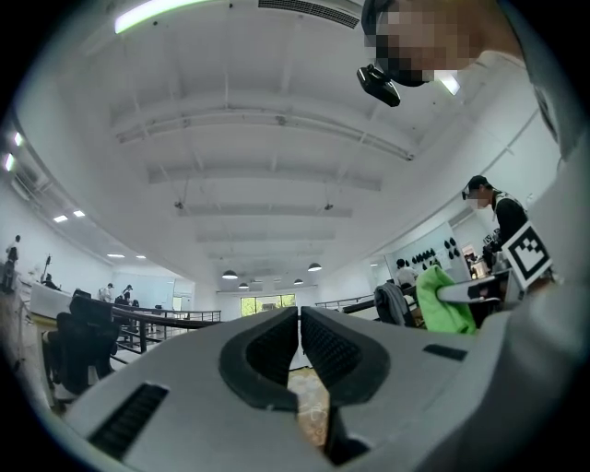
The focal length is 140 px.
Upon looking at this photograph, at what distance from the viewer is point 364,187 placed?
325.7cm

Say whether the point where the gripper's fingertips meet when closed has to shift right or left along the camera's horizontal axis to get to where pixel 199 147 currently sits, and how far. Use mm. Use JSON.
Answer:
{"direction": "left", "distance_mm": 1791}

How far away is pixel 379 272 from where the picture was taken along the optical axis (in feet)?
16.825

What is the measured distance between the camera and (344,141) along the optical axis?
226.9 centimetres

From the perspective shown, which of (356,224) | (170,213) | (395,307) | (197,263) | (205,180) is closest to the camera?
(395,307)

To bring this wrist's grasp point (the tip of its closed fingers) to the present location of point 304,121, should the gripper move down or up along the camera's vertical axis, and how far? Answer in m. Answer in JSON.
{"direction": "up", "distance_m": 1.834}

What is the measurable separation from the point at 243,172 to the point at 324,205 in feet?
8.365

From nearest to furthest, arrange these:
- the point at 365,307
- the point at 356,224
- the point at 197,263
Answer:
1. the point at 365,307
2. the point at 356,224
3. the point at 197,263

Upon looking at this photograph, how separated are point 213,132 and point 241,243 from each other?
4.128m

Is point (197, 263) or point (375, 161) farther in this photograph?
point (197, 263)

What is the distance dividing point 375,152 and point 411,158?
87.4 cm

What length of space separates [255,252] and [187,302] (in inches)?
162.04

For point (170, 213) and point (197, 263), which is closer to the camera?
point (170, 213)

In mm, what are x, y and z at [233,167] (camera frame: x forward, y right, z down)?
(2592, -1314, -1451)

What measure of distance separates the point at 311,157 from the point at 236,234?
3755 millimetres

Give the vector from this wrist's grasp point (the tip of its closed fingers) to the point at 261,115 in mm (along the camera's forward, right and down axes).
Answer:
(1541, -530, -1856)

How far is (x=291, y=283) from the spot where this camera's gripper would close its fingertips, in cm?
745.1

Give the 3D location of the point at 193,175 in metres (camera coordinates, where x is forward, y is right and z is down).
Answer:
(2.416, -2.196, -1.296)

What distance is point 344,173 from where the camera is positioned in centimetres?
287.7

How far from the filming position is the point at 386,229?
3372 millimetres

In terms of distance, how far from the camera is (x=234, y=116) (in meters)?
1.569

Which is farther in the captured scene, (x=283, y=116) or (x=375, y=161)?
(x=375, y=161)

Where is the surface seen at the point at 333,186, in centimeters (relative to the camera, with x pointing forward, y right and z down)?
(344.7, 96.3, -130.2)

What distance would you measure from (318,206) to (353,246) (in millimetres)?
1980

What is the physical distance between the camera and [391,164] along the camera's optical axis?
2708 mm

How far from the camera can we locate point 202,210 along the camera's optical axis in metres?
3.595

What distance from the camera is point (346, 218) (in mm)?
4843
